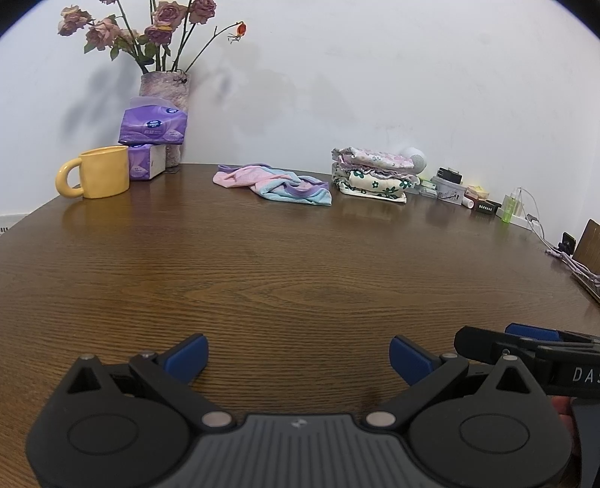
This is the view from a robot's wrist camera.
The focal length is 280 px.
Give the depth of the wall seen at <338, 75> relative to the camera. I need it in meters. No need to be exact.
0.62
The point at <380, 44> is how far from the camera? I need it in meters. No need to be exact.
0.57
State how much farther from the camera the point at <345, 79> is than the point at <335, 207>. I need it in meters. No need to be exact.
0.16
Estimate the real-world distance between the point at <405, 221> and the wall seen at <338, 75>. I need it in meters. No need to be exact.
0.48
